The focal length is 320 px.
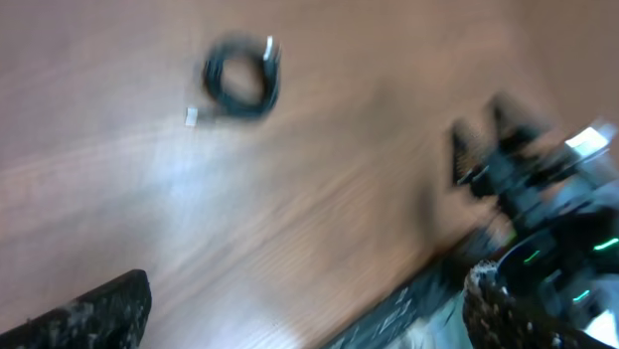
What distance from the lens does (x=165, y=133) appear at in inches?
16.44

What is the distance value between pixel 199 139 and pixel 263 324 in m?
0.264

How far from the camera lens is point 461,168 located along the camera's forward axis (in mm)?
387

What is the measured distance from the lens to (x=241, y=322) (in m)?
0.421

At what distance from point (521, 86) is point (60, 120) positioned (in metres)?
0.946

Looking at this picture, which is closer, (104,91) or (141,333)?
(141,333)

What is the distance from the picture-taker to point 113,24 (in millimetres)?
412

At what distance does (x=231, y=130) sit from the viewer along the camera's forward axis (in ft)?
1.501

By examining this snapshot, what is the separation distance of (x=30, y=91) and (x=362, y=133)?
451 mm

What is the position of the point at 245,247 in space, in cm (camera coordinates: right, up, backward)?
(-8.6, -9.9, -44.0)

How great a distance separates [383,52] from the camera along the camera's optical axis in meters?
0.613

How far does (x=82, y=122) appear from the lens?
0.379 meters

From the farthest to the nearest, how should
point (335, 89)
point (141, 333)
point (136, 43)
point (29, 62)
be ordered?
point (335, 89) > point (136, 43) > point (29, 62) > point (141, 333)

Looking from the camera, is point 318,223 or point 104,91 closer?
point 104,91

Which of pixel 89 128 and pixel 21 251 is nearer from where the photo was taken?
pixel 21 251

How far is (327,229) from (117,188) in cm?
28.9

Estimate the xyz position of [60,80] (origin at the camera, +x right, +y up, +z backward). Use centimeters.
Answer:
(-29.2, 11.1, -37.6)

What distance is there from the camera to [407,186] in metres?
0.585

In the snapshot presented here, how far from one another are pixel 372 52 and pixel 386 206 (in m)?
0.286

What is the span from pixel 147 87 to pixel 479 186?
0.430 meters

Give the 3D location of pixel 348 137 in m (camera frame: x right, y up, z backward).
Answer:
(0.065, 0.062, -0.544)

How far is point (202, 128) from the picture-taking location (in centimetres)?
44.0

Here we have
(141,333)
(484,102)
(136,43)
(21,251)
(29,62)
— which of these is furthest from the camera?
(484,102)
